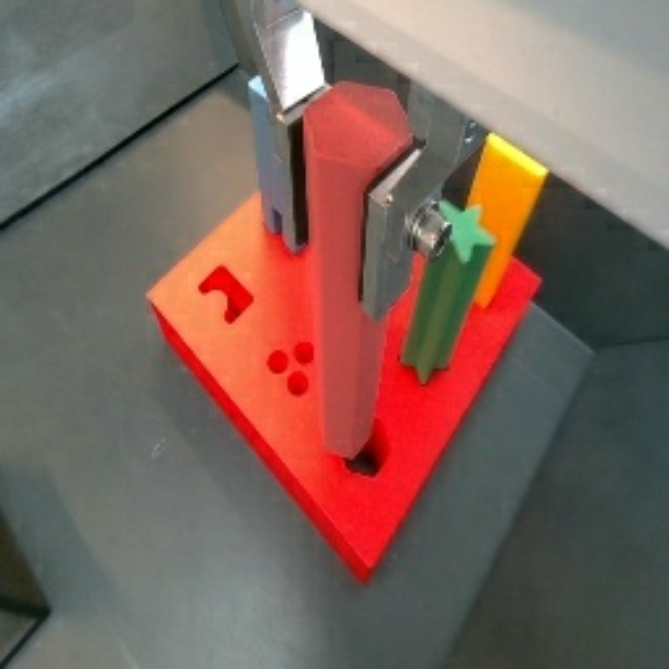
Operator: Compare the depth of the surface at [416, 176] and the surface at [594, 594]; which is closer to the camera?
Robot: The closer one is the surface at [416, 176].
Operator: If I'm looking through this camera, how far away is the surface at [427, 369]?
Robot: Depth: 11.1 inches.
Operator: Which object lies further away from the lens, the surface at [476, 513] or the surface at [385, 24]?
Robot: The surface at [476, 513] is more distant.
